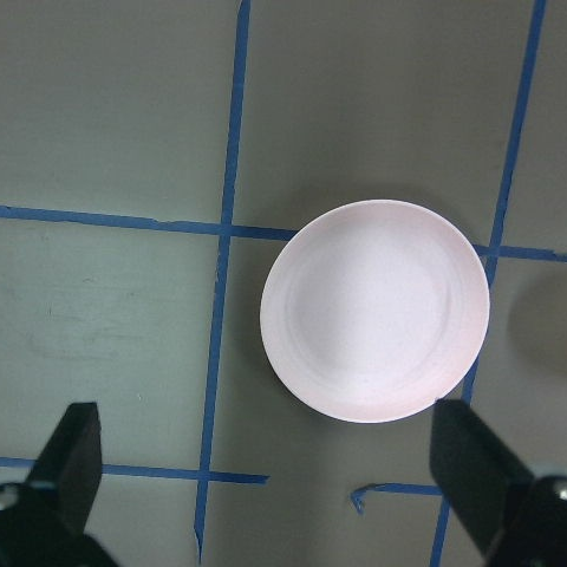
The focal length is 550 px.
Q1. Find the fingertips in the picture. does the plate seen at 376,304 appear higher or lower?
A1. Higher

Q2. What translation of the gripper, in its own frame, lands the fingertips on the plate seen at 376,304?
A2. Right: 4.6 inches, down: 2.0 inches and forward: 13.1 inches

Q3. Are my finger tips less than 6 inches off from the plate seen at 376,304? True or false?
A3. False

